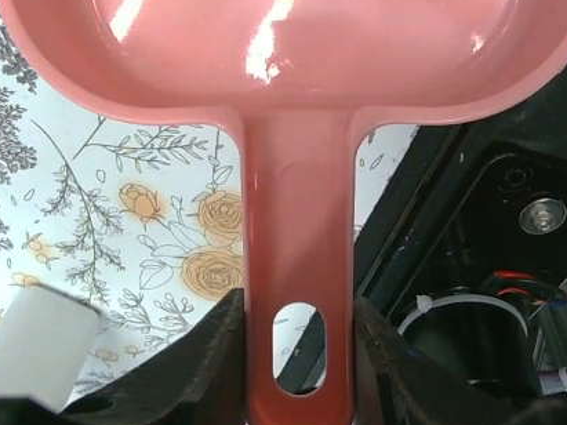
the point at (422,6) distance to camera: 149mm.
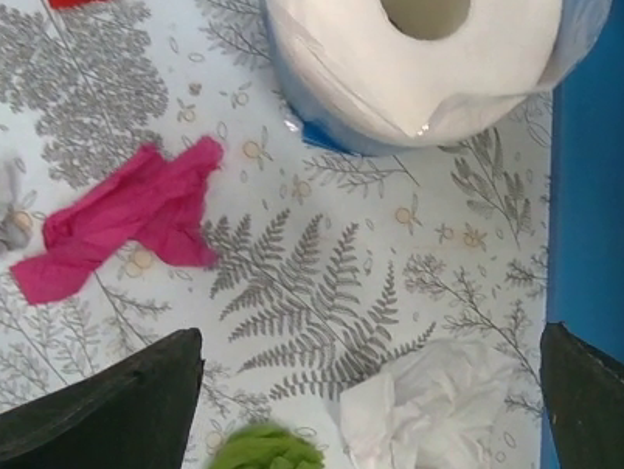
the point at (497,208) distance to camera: 339mm.
